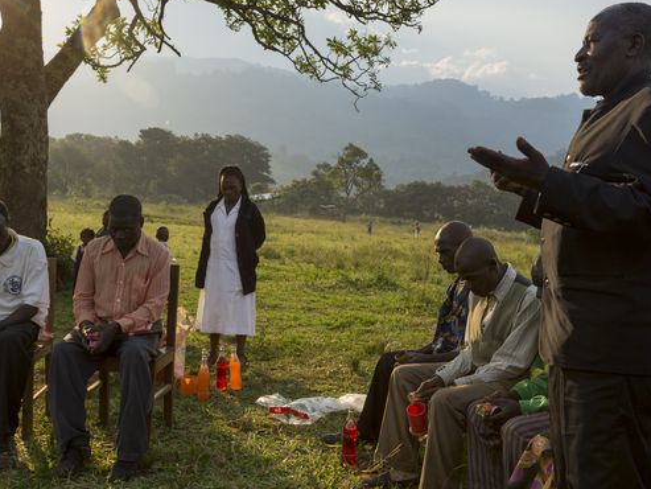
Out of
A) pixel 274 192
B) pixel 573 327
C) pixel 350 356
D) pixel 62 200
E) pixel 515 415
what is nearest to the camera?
pixel 573 327

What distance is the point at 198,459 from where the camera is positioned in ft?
15.0

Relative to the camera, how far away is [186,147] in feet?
224

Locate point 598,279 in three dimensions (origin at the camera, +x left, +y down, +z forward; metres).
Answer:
(-0.84, 0.11, 2.23)

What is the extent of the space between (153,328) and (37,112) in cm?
439

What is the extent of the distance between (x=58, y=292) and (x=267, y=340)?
4184mm

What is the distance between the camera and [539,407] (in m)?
3.67

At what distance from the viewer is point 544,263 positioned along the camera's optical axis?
2444 mm

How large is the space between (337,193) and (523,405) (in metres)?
57.6

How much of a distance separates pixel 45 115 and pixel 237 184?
290cm

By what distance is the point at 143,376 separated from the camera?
15.0 ft

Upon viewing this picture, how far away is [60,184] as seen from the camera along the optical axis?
62.6 metres

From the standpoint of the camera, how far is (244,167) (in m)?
70.4

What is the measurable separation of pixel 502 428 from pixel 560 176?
193 centimetres

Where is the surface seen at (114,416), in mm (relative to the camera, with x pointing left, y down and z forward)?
(1562, 1274, 5419)

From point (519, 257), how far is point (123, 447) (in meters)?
18.9

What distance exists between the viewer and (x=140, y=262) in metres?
5.06

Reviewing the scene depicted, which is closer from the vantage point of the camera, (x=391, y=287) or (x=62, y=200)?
(x=391, y=287)

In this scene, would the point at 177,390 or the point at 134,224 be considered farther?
the point at 177,390

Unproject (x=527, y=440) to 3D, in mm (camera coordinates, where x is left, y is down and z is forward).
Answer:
(-958, 930, 3450)

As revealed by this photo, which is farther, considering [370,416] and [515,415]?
[370,416]

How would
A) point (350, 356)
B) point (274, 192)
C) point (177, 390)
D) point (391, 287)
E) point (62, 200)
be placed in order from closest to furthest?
point (177, 390), point (350, 356), point (391, 287), point (62, 200), point (274, 192)

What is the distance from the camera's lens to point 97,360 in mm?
4815
